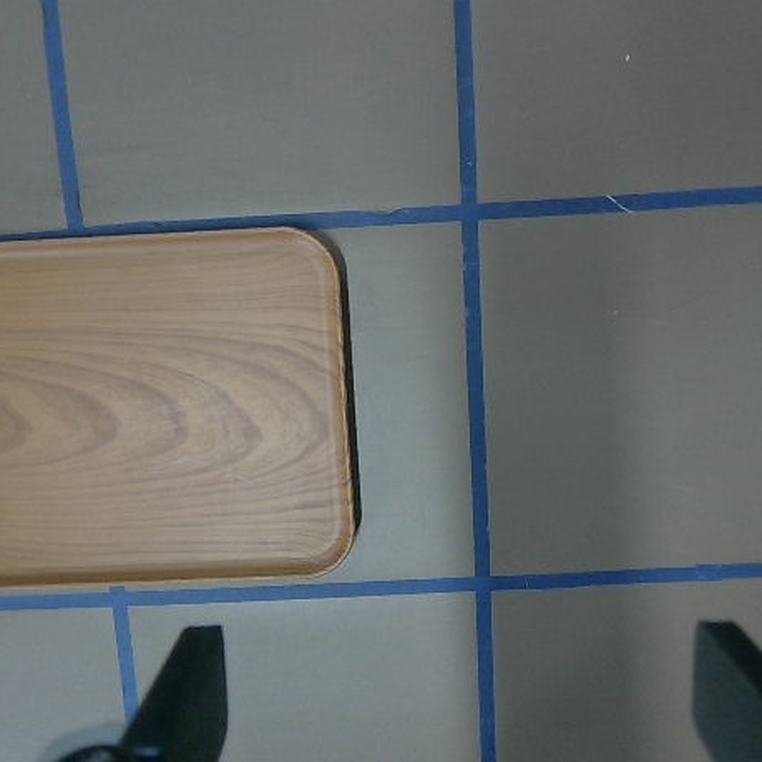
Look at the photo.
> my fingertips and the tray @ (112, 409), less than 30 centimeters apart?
No.
